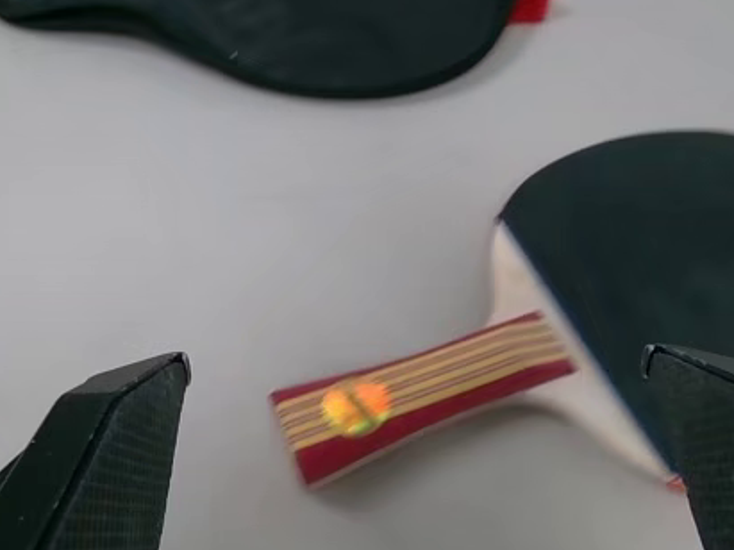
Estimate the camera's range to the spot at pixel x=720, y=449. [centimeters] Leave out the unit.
8.7
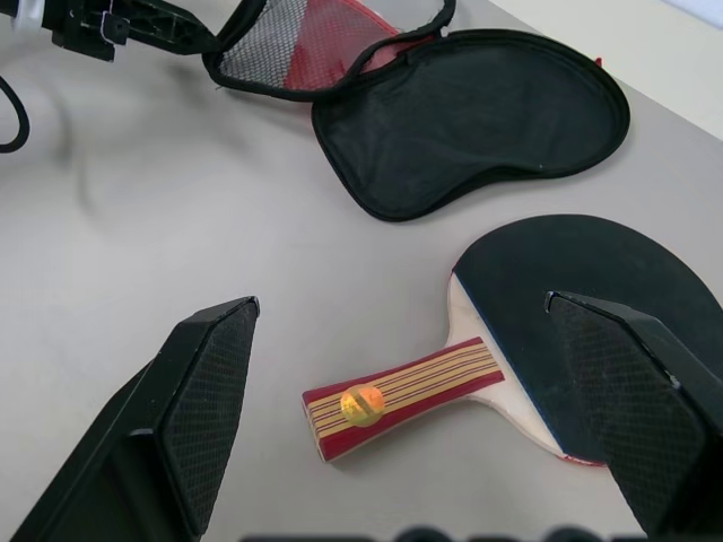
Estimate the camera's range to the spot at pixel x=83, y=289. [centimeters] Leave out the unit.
23.9
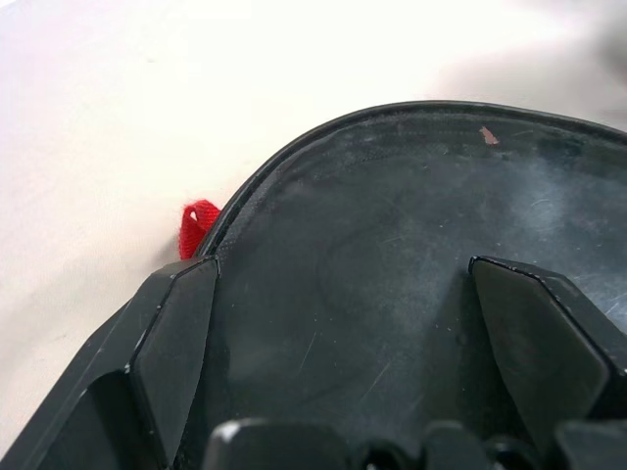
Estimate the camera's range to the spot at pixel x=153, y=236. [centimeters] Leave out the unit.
13.1
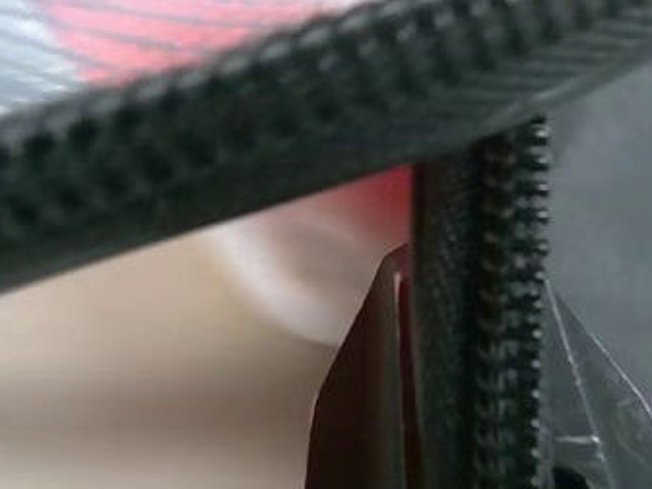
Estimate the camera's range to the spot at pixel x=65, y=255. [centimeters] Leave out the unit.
7.1
